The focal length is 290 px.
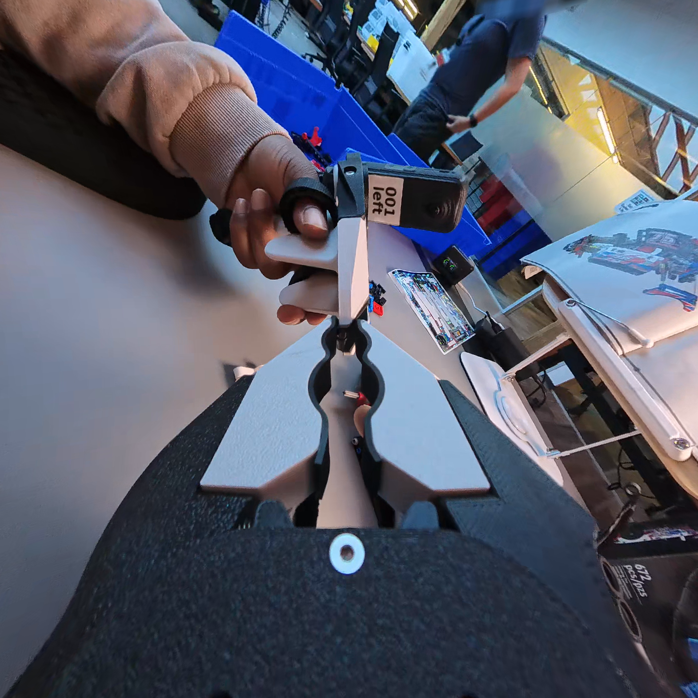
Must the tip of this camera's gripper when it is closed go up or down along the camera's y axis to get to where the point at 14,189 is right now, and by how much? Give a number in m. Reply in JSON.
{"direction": "up", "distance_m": 0.085}

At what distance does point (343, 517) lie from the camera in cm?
20.6

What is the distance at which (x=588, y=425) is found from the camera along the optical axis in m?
3.427

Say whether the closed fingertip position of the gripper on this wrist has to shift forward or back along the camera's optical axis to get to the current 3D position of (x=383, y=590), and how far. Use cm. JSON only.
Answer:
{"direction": "back", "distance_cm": 10.7}

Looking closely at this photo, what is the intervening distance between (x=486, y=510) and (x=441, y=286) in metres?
0.620

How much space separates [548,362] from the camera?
1.913m

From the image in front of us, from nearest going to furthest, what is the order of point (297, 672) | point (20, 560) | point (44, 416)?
point (297, 672) → point (20, 560) → point (44, 416)

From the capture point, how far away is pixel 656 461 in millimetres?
1273

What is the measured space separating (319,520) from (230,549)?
0.164 m

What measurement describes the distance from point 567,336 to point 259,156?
447 mm

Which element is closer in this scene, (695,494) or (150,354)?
(150,354)

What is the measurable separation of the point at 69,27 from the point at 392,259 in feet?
1.412

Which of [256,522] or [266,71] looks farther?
[266,71]

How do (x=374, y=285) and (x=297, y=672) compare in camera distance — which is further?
(x=374, y=285)

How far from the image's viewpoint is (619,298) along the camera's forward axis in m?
0.365

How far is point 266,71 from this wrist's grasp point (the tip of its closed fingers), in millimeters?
482

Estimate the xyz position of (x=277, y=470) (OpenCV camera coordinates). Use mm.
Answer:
(-16, 28, 67)

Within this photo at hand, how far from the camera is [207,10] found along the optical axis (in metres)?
2.446

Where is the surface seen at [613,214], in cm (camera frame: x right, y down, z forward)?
(322.6, -164.3, 357.2)

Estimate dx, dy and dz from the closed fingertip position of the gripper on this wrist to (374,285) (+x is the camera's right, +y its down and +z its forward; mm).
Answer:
(37, -77, 268)

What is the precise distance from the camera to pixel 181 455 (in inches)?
2.76

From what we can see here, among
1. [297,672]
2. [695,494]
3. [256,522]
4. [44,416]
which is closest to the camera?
[297,672]

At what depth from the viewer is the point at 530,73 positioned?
4596 mm

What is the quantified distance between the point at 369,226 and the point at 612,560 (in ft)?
2.078

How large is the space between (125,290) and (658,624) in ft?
2.174

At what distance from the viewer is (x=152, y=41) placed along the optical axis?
0.681ft

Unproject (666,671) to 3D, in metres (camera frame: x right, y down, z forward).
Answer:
(0.369, 0.375, 0.340)
